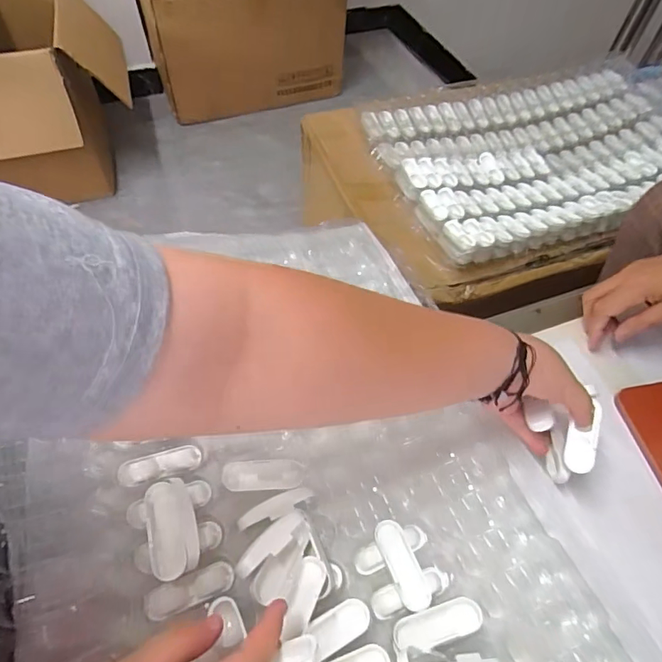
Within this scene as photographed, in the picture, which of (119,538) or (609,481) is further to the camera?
(609,481)

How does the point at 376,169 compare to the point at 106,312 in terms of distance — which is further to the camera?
the point at 376,169

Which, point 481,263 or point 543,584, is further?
point 481,263

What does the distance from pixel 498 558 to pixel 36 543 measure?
350 mm

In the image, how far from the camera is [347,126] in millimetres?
843

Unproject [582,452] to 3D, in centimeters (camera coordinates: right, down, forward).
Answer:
(21.9, 10.5, 40.9)

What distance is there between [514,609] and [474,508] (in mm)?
78

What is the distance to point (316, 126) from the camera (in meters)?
0.843

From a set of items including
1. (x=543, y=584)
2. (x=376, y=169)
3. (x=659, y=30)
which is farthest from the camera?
(x=659, y=30)

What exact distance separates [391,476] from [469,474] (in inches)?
2.79

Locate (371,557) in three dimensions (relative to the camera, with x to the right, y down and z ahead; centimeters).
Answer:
(3.2, 18.2, 37.8)

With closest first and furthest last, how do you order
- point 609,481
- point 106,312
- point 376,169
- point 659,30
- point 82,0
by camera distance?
point 106,312 < point 609,481 < point 376,169 < point 659,30 < point 82,0

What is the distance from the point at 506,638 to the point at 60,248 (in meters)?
0.394

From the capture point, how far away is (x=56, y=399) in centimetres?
18.2

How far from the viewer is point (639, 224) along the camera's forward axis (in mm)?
563

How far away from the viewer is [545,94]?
0.920m

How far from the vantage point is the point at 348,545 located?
39.1 centimetres

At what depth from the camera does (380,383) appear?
0.973 feet

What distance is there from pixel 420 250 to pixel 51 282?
571 mm

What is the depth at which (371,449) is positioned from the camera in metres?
0.435

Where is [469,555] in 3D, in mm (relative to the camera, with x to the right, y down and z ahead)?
(114, 185, 389)

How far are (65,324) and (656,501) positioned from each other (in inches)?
19.99

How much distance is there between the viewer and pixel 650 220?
55.1cm
